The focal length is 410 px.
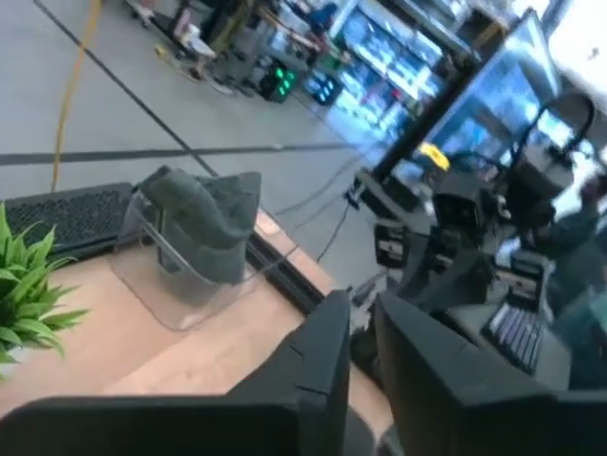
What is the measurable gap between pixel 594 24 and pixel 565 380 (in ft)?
14.137

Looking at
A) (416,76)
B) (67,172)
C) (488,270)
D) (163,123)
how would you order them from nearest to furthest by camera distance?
(488,270)
(67,172)
(163,123)
(416,76)

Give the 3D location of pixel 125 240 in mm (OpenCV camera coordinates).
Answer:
(-229, 16, 536)

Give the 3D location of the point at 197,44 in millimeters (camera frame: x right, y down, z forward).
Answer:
(-1067, -1853, 4195)

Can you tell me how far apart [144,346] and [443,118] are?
855 millimetres

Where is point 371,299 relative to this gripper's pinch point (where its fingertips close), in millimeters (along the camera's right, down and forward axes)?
(124, 125, 718)

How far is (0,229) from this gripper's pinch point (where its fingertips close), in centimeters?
30.6

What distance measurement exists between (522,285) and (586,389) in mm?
1051

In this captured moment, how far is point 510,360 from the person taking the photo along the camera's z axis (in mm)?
943

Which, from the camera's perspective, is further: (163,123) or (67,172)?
(163,123)

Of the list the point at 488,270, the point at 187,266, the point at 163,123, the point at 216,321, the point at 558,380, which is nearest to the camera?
the point at 488,270

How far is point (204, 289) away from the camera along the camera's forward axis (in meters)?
0.506

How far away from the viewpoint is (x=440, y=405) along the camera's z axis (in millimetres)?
62

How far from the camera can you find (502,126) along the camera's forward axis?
1274 millimetres

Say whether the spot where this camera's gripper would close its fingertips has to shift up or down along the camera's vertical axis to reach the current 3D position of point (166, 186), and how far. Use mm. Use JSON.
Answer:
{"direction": "up", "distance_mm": 73}

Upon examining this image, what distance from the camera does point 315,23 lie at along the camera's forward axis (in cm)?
451.6

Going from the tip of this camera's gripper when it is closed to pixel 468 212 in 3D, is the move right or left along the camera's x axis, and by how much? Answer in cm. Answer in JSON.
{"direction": "right", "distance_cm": 14.8}

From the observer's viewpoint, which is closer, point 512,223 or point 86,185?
point 512,223

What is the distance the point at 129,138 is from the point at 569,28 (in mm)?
4278

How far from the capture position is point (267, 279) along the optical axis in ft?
2.435

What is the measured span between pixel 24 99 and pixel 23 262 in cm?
232.7

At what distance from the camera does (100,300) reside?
0.499 metres

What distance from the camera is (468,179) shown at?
1.316 ft

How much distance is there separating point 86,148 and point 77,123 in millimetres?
231

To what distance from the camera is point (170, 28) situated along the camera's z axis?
4.214 meters

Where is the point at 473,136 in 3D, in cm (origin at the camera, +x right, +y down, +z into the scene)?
(50.7, -27.3, 120.0)

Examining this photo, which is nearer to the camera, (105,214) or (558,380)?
(105,214)
